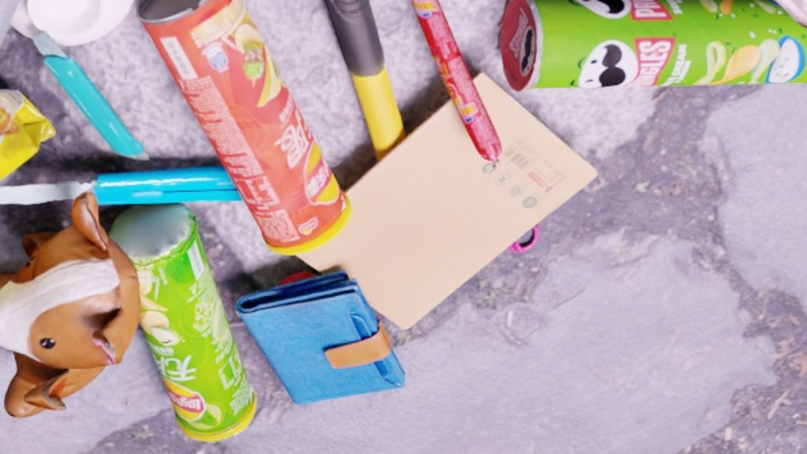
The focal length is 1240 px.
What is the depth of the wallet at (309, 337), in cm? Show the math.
Opposite edges: (236, 302), (404, 383)
Real span: about 15.2 cm
Apparent span = sqrt((404 - 236)^2 + (383 - 302)^2) = 187 px
Depth = focal length * real span / apparent span = 1240 * 15.2 / 187 = 100.8 cm
